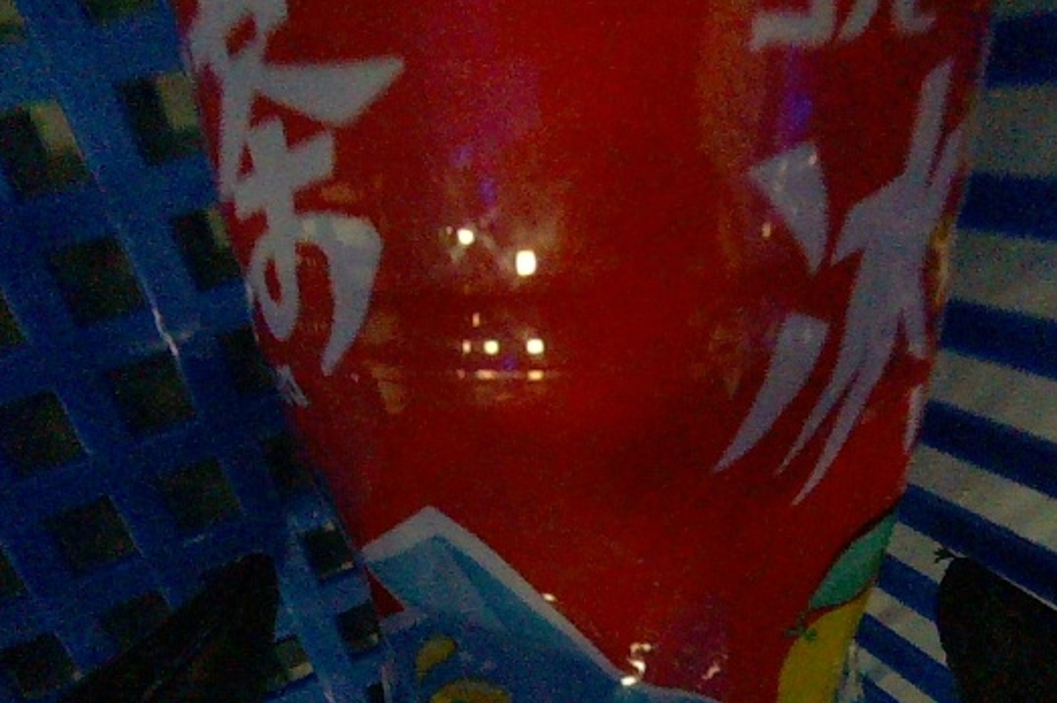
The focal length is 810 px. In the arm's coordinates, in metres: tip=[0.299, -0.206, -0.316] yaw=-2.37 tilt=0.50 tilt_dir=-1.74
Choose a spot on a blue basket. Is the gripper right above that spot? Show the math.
Blue basket: pixel (51, 192)
Where the gripper would land: (597, 586)
Error right in the picture ≈ -0.056 m
Error up in the picture ≈ 0.046 m
Picture right, in the arm's axes = (cos(yaw), sin(yaw)) = (cos(-2.37), sin(-2.37)) = (-0.717, -0.697)
Picture up, in the arm's axes = (-sin(yaw), cos(yaw)) = (0.697, -0.717)
Move = error right · picture right + error up · picture up = -0.056 · (-0.717, -0.697) + 0.046 · (0.697, -0.717) = (0.072, 0.006) m
Target = tip + move = (0.299, -0.206) + (0.072, 0.006) = (0.371, -0.200) m
Length of the move = √(0.072² + 0.006²) = 0.072 m
Lined up (within 0.02 m)? 0.072 ≥ 0.02, so no
